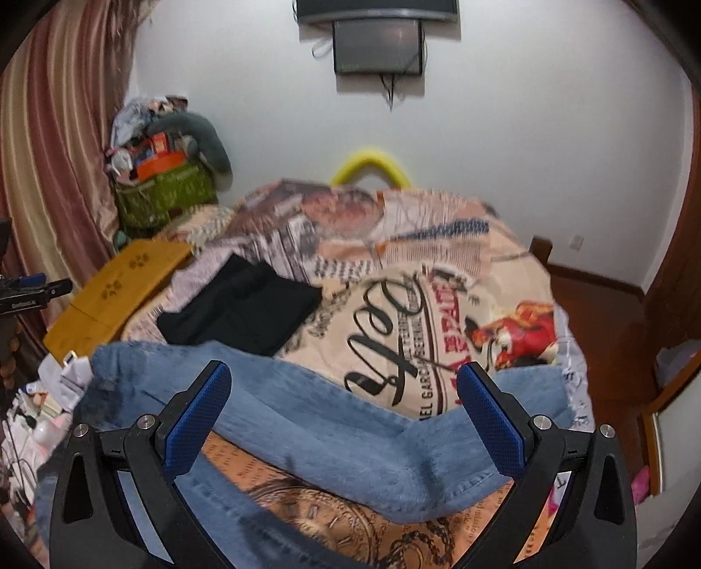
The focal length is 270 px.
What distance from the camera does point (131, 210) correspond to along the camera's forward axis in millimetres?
1267

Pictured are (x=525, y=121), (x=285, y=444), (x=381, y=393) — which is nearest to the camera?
(x=285, y=444)

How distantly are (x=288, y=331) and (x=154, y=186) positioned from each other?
131.9 centimetres

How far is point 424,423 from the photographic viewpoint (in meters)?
0.248

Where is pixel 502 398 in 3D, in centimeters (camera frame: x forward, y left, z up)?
(8.1, -5.9, -3.9)

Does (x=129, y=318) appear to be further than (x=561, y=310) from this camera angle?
Yes

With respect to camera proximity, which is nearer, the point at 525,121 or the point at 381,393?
the point at 381,393

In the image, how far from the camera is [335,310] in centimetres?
39.3

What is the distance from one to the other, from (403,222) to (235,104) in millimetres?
1332

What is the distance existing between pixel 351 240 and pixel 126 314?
0.566 meters

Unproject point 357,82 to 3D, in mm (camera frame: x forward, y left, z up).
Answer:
(1009, -72, 994)

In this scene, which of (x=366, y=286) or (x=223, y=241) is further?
(x=223, y=241)

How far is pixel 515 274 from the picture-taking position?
404 millimetres

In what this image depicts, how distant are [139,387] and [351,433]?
323 millimetres

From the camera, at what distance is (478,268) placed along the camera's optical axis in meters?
0.440

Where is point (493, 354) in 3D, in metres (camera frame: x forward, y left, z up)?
(0.342, -0.220, -0.092)

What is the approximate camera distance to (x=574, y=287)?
1.206m

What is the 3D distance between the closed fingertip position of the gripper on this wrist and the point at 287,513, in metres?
0.160

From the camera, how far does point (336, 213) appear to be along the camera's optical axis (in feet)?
2.027

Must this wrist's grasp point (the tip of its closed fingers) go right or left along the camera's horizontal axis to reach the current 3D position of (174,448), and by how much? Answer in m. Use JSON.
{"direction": "left", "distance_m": 0.052}

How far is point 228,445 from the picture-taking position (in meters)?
0.218

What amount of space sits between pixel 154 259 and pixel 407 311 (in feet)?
2.393

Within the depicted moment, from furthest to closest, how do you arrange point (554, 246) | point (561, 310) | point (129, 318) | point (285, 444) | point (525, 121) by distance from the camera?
point (554, 246), point (525, 121), point (129, 318), point (561, 310), point (285, 444)

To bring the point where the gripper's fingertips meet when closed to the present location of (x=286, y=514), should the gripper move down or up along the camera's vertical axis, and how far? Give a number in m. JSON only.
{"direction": "down", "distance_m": 0.149}

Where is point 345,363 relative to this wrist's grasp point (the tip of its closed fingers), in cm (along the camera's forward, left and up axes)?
(16.4, -0.2, -4.3)

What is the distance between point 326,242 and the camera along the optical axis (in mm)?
578

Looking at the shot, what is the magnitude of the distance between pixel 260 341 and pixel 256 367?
0.113 meters
